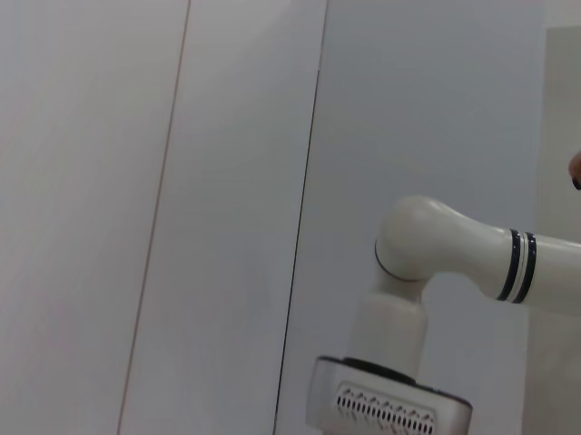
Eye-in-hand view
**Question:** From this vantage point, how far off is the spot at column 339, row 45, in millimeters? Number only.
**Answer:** 1121

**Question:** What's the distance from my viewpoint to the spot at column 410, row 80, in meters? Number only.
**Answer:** 1.049

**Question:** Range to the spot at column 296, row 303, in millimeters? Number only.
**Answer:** 1017

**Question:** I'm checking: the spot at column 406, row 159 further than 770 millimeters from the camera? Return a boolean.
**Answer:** true

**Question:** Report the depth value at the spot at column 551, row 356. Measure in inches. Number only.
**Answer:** 68.6

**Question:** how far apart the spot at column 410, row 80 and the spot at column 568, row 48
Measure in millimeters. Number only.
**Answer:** 1361

